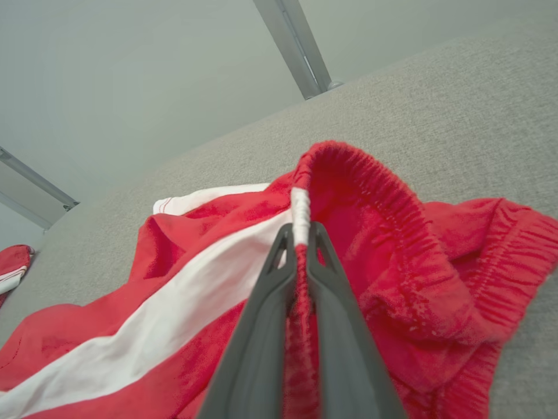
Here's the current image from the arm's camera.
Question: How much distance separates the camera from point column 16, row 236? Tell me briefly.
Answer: Maybe 94.1 centimeters.

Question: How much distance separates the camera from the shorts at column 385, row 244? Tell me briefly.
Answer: Maybe 11.0 centimeters.

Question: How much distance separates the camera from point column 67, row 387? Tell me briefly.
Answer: Maybe 15.7 centimeters.

